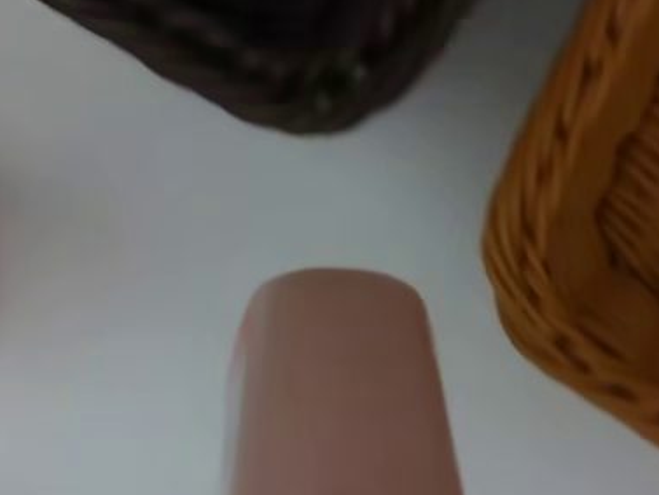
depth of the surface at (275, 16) I'd estimate 32.0 centimetres.
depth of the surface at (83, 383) I'd estimate 32.1 centimetres.
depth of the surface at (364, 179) I'd estimate 32.7 centimetres.
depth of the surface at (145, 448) I'd estimate 32.1 centimetres.
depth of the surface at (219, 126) I'd estimate 32.6 centimetres.
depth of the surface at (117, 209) I'd estimate 32.4 centimetres.
